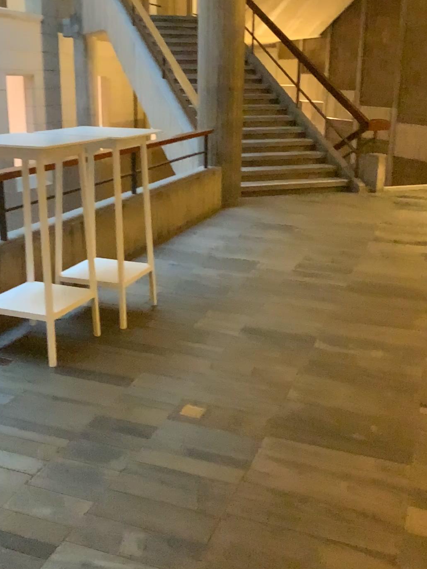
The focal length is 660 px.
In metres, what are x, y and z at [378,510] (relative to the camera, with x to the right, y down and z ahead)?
(0.59, 0.80, 2.43)

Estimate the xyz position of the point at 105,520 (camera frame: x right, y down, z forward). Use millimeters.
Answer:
(-376, 816, 2349)

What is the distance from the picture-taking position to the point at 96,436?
2880mm

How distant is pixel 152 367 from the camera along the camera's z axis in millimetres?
3539

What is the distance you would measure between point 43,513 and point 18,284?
2.00 meters

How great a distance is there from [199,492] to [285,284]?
8.51ft

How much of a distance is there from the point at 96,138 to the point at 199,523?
6.65 feet

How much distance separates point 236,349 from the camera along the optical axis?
379cm

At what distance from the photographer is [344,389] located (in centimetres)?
335

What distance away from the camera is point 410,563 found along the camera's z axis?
2.19 metres

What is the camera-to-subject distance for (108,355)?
12.0 feet

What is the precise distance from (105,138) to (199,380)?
1.37 meters

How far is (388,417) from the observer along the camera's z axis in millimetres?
3086

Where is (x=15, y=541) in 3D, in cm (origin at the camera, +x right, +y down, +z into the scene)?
(-65, 85, 223)

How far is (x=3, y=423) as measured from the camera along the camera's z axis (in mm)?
2957

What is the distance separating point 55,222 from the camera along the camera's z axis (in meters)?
3.87
